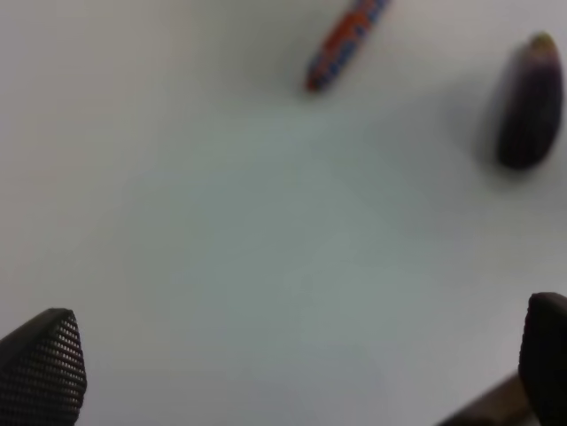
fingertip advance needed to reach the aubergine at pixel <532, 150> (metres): 0.312
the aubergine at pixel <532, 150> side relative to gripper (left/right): right
